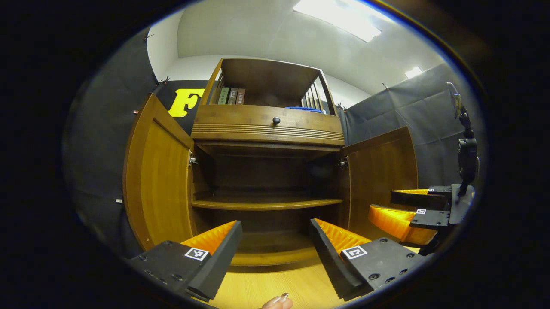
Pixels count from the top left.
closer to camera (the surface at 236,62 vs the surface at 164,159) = surface at 164,159
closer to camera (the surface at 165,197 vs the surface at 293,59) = surface at 165,197
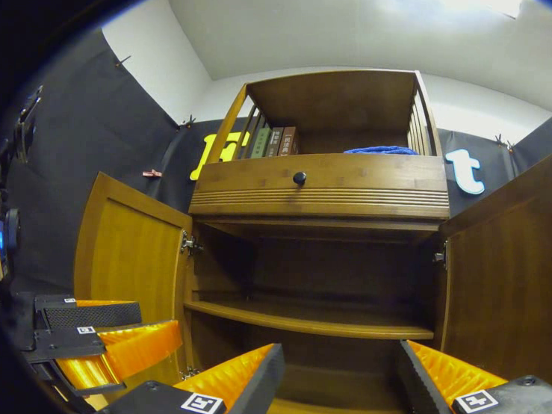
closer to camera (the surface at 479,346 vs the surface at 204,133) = surface at 479,346
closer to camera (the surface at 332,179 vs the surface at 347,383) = surface at 332,179
